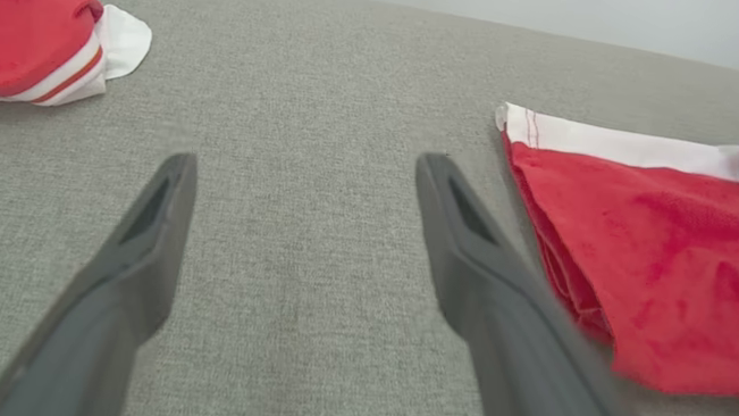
How far back from the lens is the point at column 532, row 346? Roughly is fine. Spell it out.
Answer: Seven centimetres.
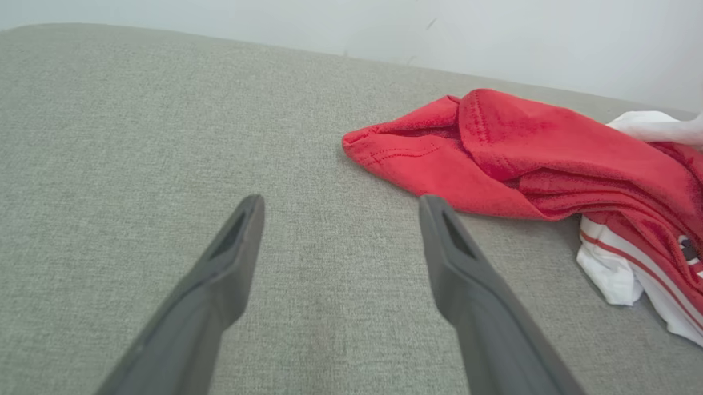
How far back from the lens is the point at column 637, row 65? Roughly is fine. Spell it out.
Answer: Sixty-six centimetres.
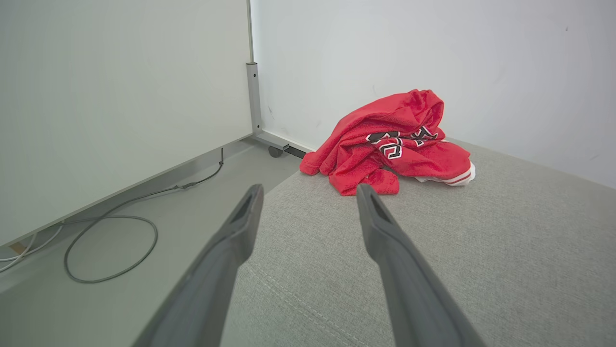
How far back from the lens is the point at column 295, row 324? Roughly is fine. Spell it out.
Answer: Twenty-two centimetres.
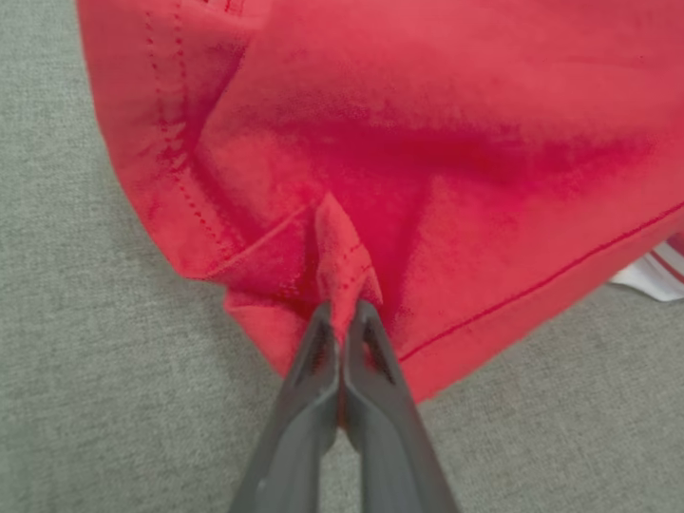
How far back from the lens is the point at column 681, row 380? Roughly is fine. Spell it out.
Answer: Seventeen centimetres.
